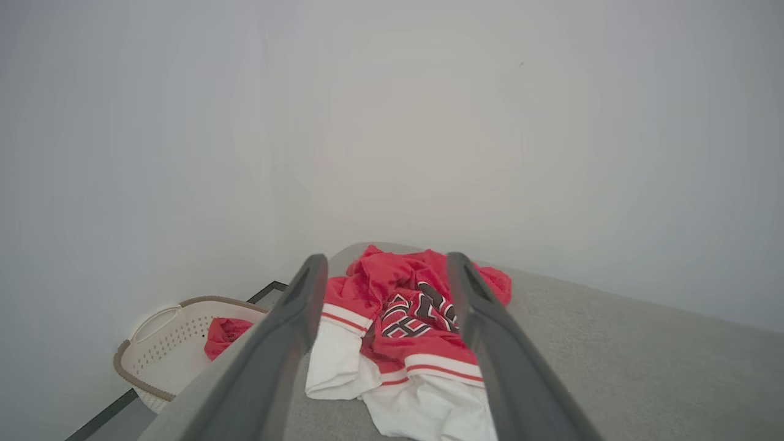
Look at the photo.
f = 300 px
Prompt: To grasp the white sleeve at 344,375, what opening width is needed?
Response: 0.064 m

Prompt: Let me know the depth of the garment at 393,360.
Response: 0.285 m

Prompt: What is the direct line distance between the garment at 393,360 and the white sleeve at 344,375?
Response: 0.047 m

